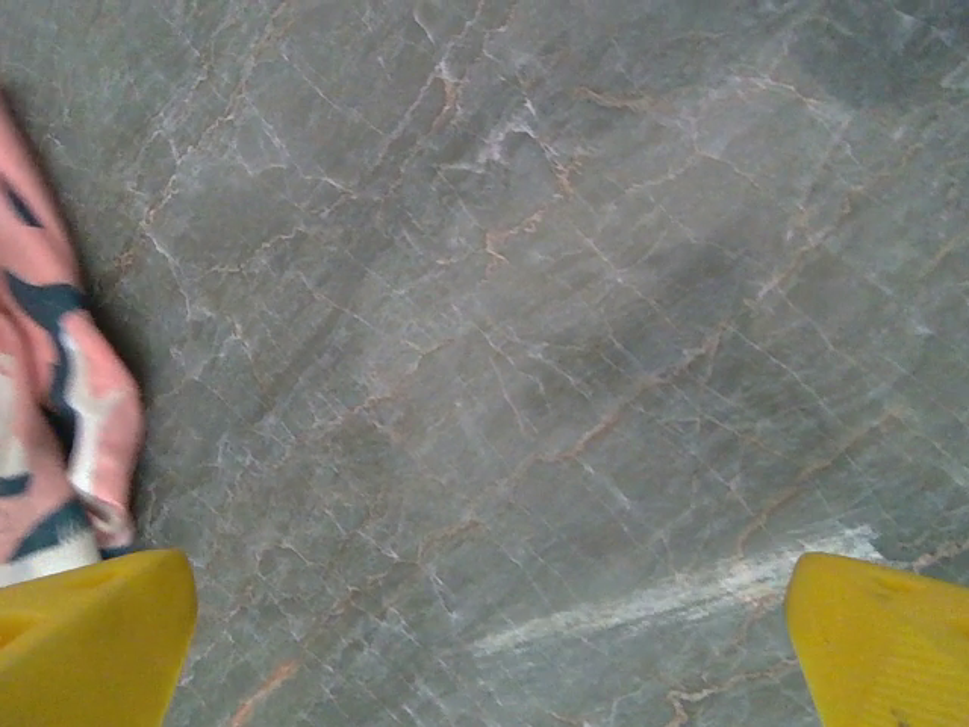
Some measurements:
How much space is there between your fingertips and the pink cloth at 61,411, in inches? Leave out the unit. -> 8.9
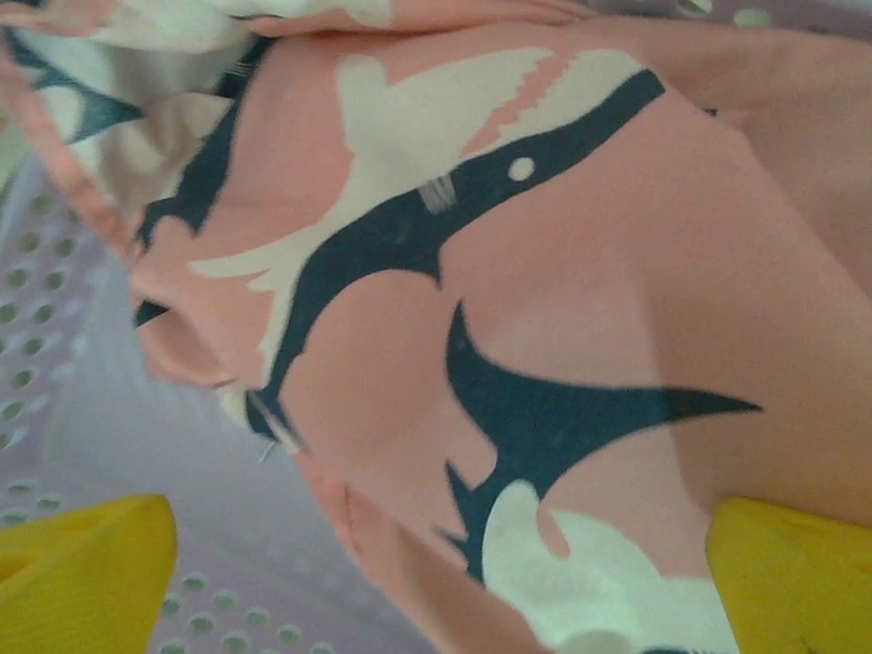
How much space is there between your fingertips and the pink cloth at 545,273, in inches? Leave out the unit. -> 1.9
